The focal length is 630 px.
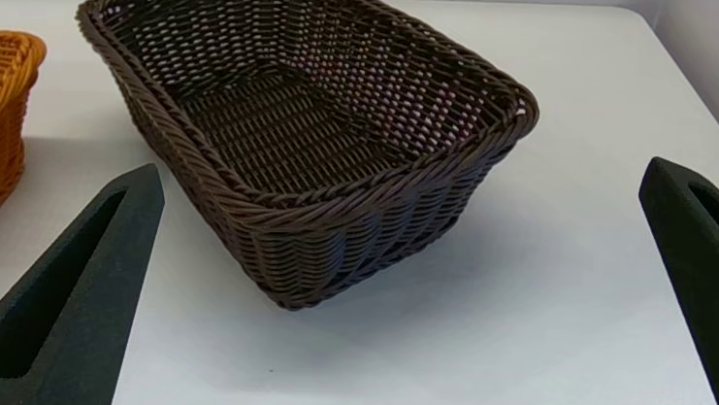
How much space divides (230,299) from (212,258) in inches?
1.36

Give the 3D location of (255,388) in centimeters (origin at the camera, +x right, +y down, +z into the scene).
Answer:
(-5.0, 8.9, 29.9)

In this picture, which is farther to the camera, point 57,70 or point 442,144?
point 57,70

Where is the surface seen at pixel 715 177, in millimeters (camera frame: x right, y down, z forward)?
(244, -17, 434)

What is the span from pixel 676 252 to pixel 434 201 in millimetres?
222

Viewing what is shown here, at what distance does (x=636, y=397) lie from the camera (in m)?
0.298

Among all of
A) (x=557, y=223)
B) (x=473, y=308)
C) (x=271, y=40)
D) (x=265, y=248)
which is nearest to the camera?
(x=265, y=248)

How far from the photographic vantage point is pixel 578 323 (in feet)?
1.090

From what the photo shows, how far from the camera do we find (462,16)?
0.637 m

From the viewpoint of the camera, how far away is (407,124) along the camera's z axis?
0.422m

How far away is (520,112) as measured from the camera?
0.338 metres

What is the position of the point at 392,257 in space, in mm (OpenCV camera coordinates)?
(18, 31, 356)

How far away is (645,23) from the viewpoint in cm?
63.1

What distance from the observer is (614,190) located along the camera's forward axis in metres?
0.421

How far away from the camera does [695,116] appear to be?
49.7 centimetres

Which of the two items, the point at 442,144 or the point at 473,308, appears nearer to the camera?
the point at 473,308

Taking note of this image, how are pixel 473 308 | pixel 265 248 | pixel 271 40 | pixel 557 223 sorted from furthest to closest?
pixel 271 40 → pixel 557 223 → pixel 473 308 → pixel 265 248

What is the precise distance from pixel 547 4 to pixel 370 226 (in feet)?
1.520

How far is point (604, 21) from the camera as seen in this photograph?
632mm

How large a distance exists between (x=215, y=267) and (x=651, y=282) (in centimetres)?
24.8

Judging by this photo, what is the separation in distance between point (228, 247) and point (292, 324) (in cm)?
6.0

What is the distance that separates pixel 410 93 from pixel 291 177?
3.79 inches
